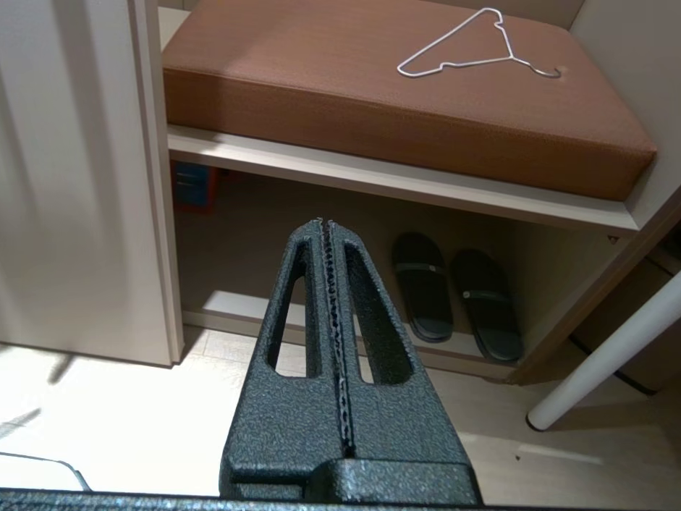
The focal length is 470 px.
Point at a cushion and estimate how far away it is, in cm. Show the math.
Position in the image: (280, 74)
Opposite edges: (171, 40), (638, 121)
Apparent size = √((638 - 171)² + (121 - 40)²) = 474 px
Actual size ≈ 65.6 cm
Distance = focal length × actual size / apparent size = 470 × 65.6 / 474 = 65.0 cm
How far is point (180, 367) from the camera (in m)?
0.881
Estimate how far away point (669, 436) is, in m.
0.874
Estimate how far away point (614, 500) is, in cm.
78.5
